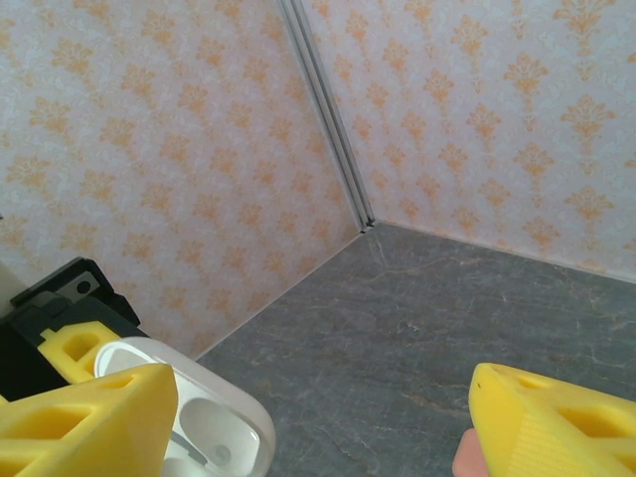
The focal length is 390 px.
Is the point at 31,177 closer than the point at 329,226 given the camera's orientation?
Yes

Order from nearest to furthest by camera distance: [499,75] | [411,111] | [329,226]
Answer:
[499,75] → [411,111] → [329,226]

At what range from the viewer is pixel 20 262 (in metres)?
0.606

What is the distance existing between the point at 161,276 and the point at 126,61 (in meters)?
0.381

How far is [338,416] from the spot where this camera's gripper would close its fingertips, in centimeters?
45.8

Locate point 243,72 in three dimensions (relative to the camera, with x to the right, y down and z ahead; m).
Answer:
(-0.152, -0.317, 0.752)

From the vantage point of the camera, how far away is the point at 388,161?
0.823m

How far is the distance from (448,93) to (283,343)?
495 millimetres

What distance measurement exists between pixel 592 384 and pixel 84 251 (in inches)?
29.54

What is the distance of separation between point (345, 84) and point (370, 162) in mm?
174

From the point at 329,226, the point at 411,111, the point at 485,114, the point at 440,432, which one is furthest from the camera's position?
the point at 329,226

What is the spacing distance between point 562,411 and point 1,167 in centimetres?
73.5

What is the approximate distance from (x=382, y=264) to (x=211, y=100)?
45.2 cm

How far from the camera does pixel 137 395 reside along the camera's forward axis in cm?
7.5

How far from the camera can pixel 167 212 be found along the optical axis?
2.364ft

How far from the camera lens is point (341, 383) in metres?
0.551

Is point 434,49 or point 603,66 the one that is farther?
point 434,49

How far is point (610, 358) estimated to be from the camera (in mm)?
440

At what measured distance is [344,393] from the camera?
0.534m

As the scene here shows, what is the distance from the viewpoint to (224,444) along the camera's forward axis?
10.8 centimetres

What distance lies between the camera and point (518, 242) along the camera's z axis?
0.665 meters

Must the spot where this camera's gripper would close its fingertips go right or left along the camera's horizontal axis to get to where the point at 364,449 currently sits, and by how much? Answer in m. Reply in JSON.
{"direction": "right", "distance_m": 0.049}

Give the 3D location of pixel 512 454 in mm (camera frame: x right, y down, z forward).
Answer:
(37, 43, 75)

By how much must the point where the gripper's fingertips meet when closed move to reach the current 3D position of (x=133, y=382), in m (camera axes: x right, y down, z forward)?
(-0.039, -0.005, -0.015)

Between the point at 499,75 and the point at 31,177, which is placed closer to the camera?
the point at 499,75

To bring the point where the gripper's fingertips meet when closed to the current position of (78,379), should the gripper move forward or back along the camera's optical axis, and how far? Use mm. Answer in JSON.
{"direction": "forward", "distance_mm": 39}

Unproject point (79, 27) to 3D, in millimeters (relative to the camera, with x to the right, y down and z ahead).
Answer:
(-374, -320, 591)
